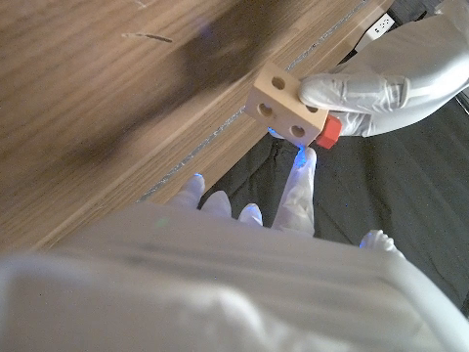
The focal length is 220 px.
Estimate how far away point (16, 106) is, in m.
0.109
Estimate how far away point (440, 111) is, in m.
0.812
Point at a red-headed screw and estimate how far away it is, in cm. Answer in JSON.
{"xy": [328, 134], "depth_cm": 16.8}
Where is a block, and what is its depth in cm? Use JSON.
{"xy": [284, 104], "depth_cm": 15.6}
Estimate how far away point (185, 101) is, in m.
0.215
